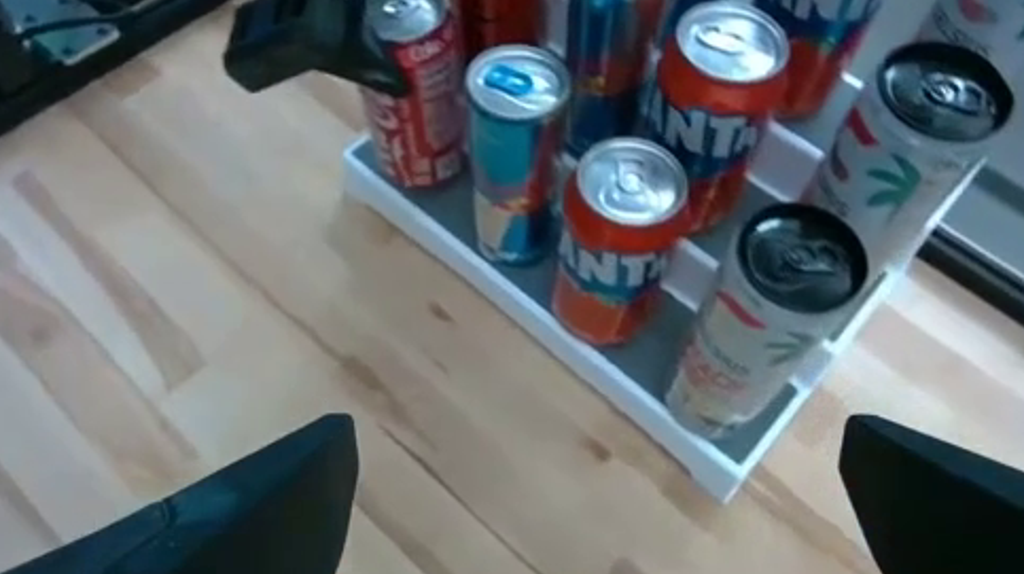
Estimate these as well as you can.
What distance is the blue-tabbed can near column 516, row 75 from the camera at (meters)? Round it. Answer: 0.35 meters.
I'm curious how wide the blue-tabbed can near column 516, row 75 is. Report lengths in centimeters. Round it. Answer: 5 centimeters.
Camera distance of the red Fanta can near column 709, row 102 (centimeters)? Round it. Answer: 33 centimeters.
